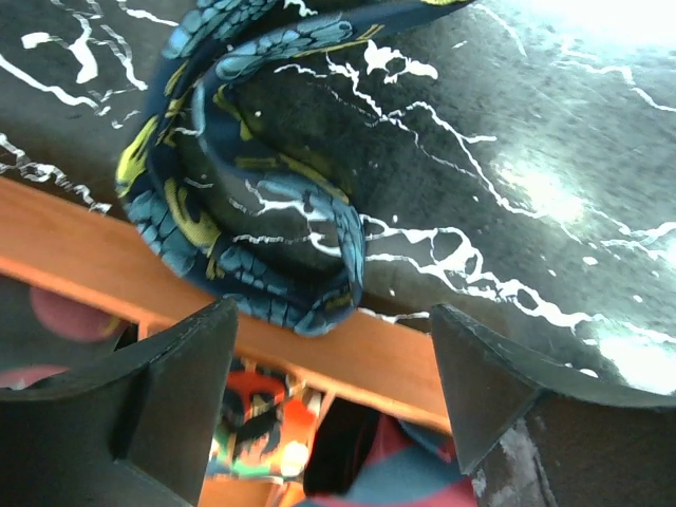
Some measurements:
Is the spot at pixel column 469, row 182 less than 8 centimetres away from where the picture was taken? No
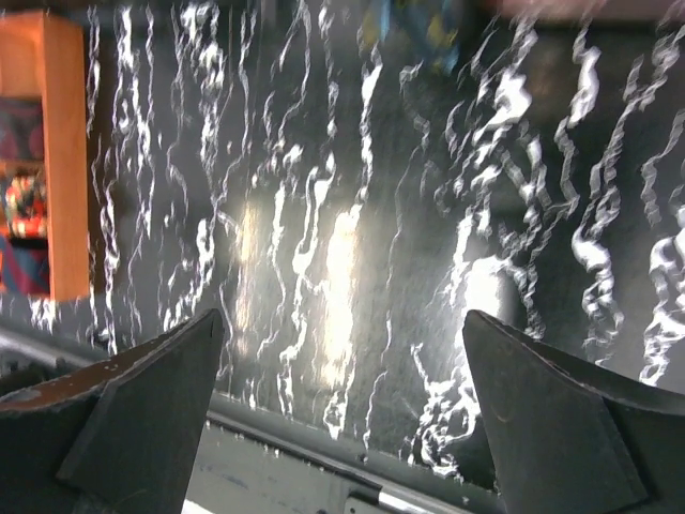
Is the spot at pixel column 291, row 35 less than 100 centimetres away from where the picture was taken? Yes
